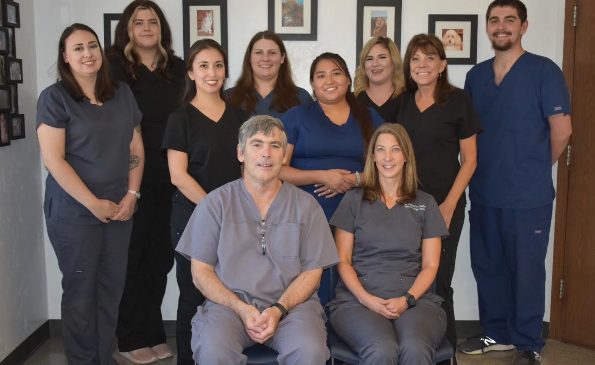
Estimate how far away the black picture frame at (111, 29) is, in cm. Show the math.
Edge pixels: (106, 13), (106, 50)
Physical size ~ 22.7 cm
Size in the image = 50 - 13 = 37 px
Focal length ~ 540 px
Distance from the camera = focal length * physical size / size in the image = 540 * 22.7 / 37 = 331.3 cm
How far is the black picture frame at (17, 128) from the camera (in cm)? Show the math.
Edge pixels: (16, 113), (17, 139)
Physical size ~ 13.7 cm
Size in the image = sqrt((17 - 16)**2 + (139 - 113)**2) = 26 px
Distance from the camera = focal length * physical size / size in the image = 540 * 13.7 / 26 = 284.5 cm
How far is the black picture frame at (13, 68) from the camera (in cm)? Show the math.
Edge pixels: (13, 57), (14, 83)
Physical size ~ 13.7 cm
Size in the image = sqrt((14 - 13)**2 + (83 - 57)**2) = 26 px
Distance from the camera = focal length * physical size / size in the image = 540 * 13.7 / 26 = 284.5 cm
